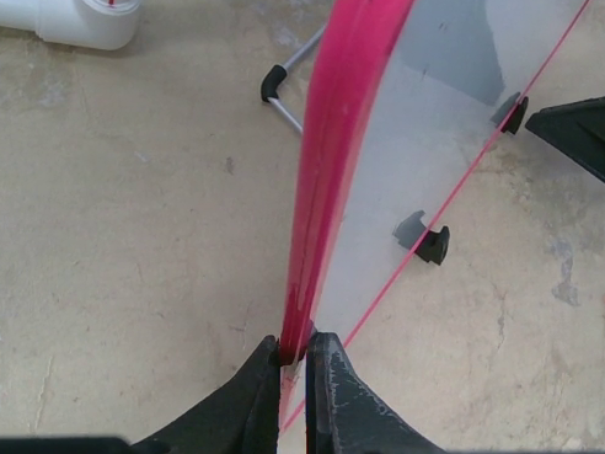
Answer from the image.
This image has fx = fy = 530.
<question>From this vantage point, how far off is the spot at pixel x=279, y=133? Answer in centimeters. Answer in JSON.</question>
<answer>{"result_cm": 35.7}</answer>
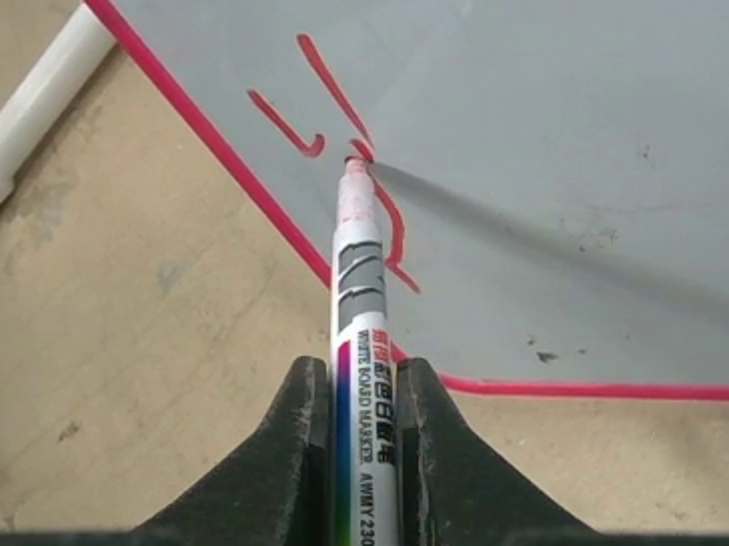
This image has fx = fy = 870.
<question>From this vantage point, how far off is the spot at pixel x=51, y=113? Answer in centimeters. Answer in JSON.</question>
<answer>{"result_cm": 47.1}</answer>
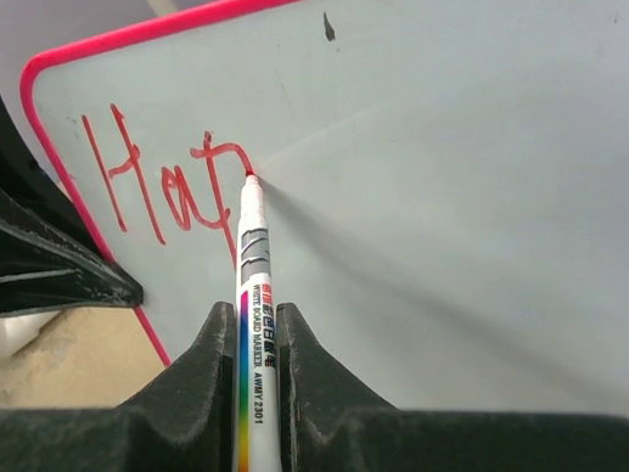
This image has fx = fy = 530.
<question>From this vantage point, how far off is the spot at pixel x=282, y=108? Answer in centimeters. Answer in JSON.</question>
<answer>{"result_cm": 18.3}</answer>
